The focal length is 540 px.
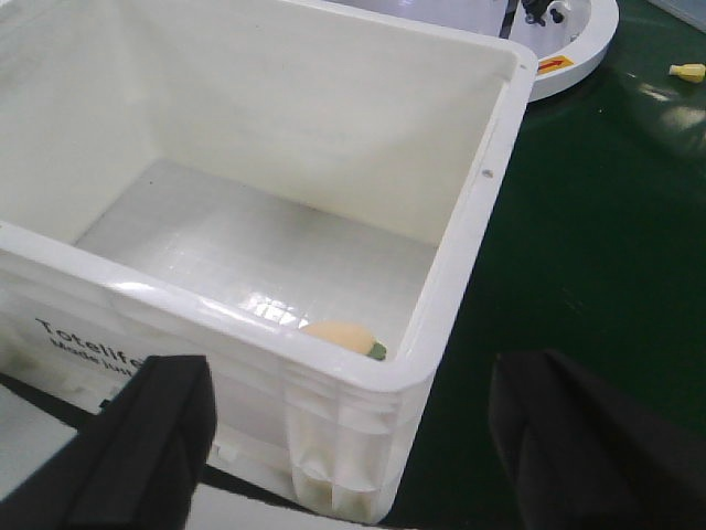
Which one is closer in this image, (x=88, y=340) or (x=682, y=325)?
(x=88, y=340)

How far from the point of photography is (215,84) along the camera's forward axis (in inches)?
18.67

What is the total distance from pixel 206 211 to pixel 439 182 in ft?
0.73

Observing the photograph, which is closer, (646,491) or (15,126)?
(646,491)

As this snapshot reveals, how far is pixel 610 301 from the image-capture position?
1.550ft

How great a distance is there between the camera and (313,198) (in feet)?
1.72

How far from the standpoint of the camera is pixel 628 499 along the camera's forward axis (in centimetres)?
7.6

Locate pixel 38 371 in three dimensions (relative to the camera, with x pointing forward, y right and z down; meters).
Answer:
(0.393, -0.225, 0.089)

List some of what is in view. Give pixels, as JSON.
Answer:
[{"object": "pale yellow plush fruit", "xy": [340, 337]}]

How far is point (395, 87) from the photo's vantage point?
1.347ft

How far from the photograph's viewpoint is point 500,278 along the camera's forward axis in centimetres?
48.1

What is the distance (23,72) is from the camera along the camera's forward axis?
408 mm

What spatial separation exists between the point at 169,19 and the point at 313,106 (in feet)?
0.45

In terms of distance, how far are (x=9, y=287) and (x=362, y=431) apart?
0.20 m

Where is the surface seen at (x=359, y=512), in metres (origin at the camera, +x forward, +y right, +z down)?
(0.328, 0.004, 0.159)

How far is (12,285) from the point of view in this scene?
10.93 inches

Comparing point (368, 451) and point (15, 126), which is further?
point (15, 126)

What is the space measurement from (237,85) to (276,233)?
13.5cm
